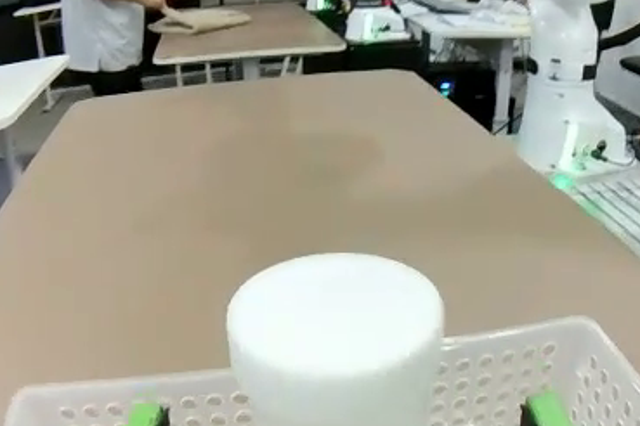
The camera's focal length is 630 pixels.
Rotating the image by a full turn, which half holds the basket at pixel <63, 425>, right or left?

Left

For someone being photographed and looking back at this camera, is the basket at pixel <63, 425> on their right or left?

Right

